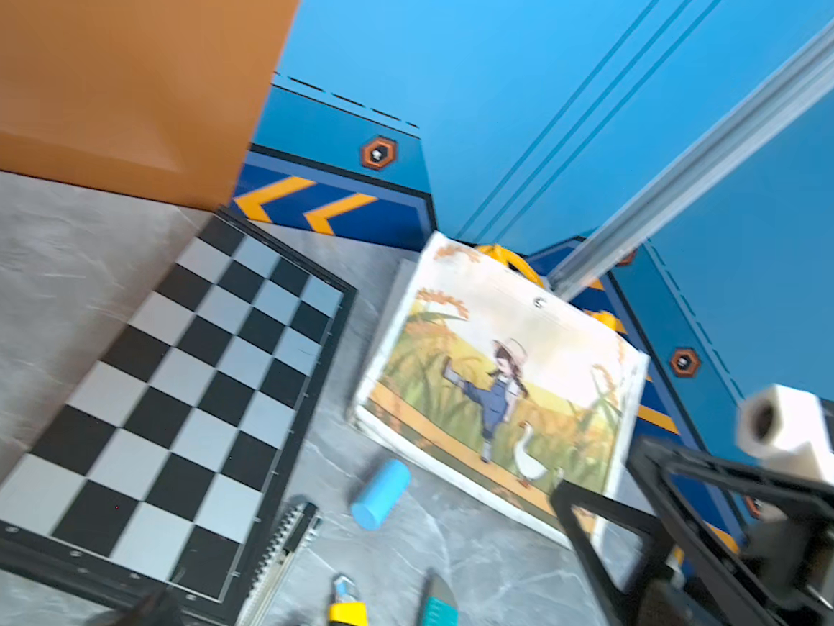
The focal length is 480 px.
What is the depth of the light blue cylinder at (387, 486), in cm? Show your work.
Physical size ≈ 6.5 cm
Edges: (359, 524), (405, 464)
Size in pixels = sqrt((405 - 359)^2 + (524 - 464)^2) = 76 px
Depth = focal length * physical size / size in pixels = 480 * 6.5 / 76 = 41.1 cm
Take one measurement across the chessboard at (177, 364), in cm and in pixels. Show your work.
Physical size ≈ 31.1 cm
Edges: (93, 599), (230, 219)
Size in pixels = sqrt((230 - 93)^2 + (599 - 219)^2) = 404 px
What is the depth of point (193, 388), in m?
0.368
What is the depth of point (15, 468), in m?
0.285
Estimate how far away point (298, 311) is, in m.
0.463
